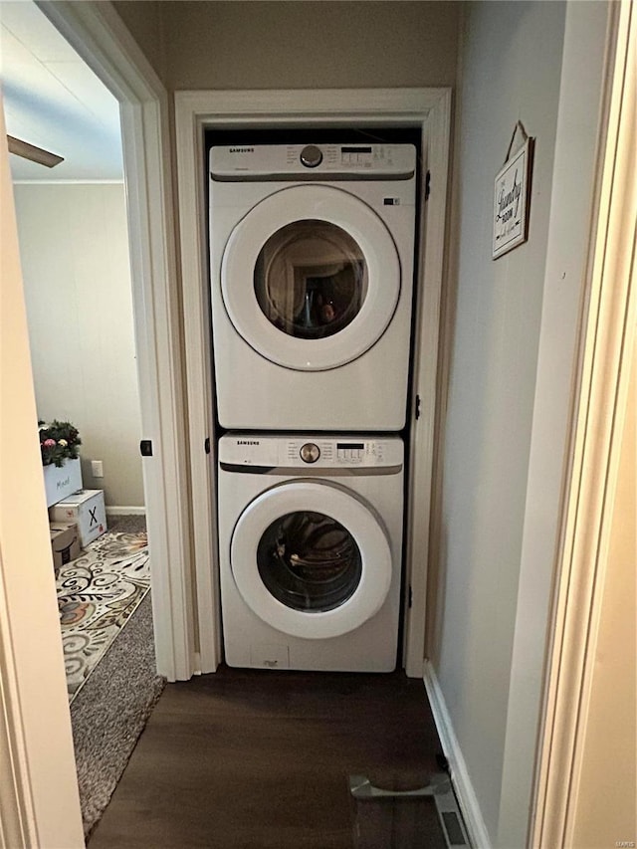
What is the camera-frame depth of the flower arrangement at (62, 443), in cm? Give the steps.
Edge pixels: (57, 420), (57, 467)
Physical size parallel to the image plane ~ 27.5 cm
Apparent size = 467 - 420 = 47 px
Focal length ~ 510 px
Distance from the camera = focal length * physical size / apparent size = 510 * 27.5 / 47 = 298.4 cm
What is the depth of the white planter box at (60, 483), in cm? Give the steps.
Edge pixels: (49, 465), (53, 505)
Physical size parallel to the image plane ~ 24.1 cm
Apparent size = sqrt((53 - 49)**2 + (505 - 465)**2) = 40 px
Distance from the camera = focal length * physical size / apparent size = 510 * 24.1 / 40 = 307.3 cm
